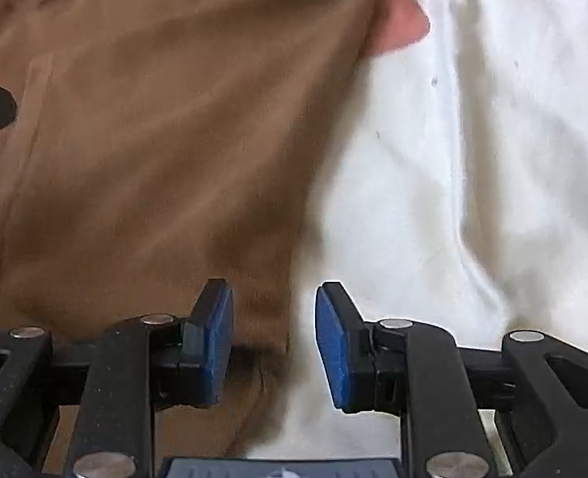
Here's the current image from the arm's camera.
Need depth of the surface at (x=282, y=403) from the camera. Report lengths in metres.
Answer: About 0.184 m.
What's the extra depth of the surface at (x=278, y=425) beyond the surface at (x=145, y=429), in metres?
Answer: About 0.111 m.
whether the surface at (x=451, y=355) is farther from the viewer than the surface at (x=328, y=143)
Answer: No.
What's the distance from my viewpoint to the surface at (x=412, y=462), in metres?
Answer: About 0.063 m.
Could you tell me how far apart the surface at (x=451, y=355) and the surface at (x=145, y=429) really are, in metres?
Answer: About 0.047 m.
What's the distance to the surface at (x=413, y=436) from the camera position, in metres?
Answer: About 0.068 m.
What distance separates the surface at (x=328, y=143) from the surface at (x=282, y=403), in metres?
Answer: About 0.105 m.
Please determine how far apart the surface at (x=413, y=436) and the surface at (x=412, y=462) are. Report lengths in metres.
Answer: About 0.006 m.
